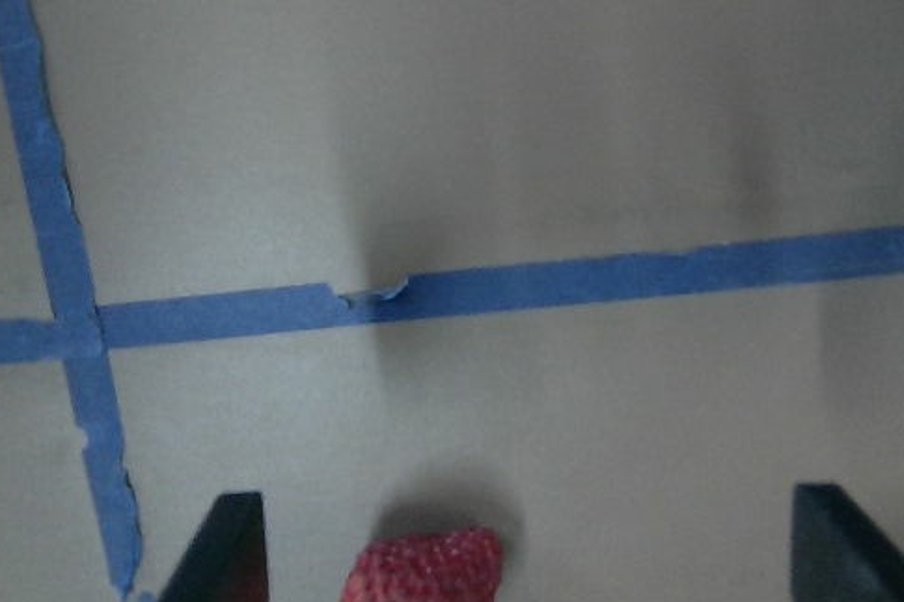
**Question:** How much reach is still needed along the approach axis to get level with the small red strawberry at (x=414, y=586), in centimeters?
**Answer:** Around 0.7 cm.

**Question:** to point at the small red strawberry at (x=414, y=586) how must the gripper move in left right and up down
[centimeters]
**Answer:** Left 2.1 cm; down 1.9 cm.

